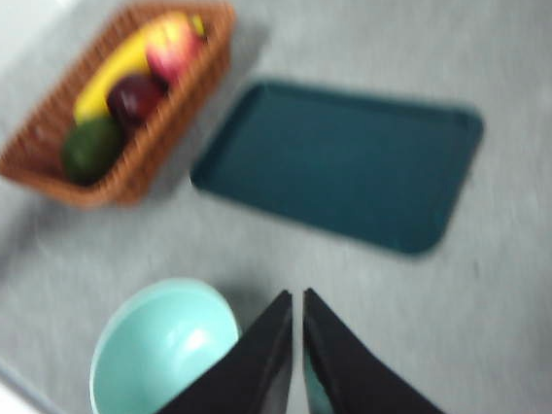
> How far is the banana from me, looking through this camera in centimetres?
54.2
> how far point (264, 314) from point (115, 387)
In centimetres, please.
30.1
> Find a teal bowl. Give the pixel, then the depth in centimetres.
(163, 349), 38.3 centimeters
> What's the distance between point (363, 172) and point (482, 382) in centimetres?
19.9
